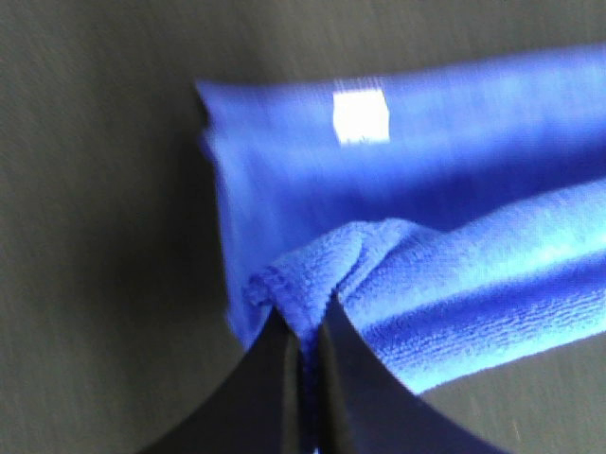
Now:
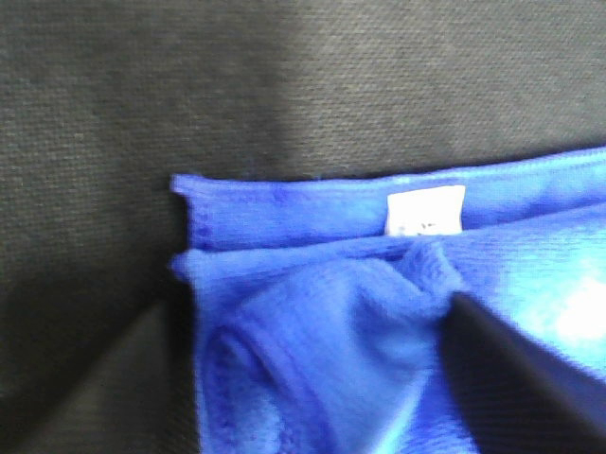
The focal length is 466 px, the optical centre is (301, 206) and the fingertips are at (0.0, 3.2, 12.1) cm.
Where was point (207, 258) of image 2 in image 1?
[227, 145]
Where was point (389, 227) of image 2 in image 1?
[335, 123]
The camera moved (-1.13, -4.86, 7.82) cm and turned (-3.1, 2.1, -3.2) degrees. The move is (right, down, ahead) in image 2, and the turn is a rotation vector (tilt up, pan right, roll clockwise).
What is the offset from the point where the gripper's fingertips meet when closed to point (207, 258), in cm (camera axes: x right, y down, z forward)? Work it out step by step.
In image 1: (227, 145)
Lens distortion: small
Without the rotation = (227, 145) rotated by (3.1, -2.1, 3.2) degrees = (213, 114)
Shift in y = 114 − 258 = -144 px
Pixels from centre = 114 − 206 = -92 px
Depth = (focal length × move down − pixels from centre × move ahead) / shift = (466 × (-4.86) − (-92) × 7.82) / (-144) = (-2264.76 − (-719.44)) / (-144) = -1545.32 / (-144) = 10.7 cm
Right of the camera = (x − centre x) × depth / focal length = (207 − 301) × 10.7 / 466 = -2.2 cm
Down from the camera = (y − centre y) × depth / focal length = (258 − 206) × 10.7 / 466 = 1.2 cm
Offset = (right, down, depth) − fingertips = (-2.2, 1.2, 10.7) − (0.0, 3.2, 12.1) = (-2.2, -2.0, -1.4) cm
If I closed now, would that point be between the fingertips? no
